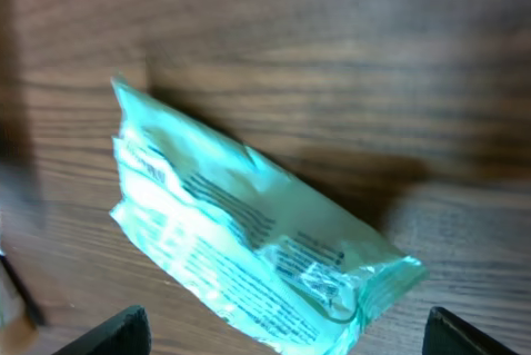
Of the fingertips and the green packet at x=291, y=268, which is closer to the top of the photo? the green packet at x=291, y=268
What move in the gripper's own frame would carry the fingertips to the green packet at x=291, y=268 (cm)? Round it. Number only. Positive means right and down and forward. (0, 0, 2)
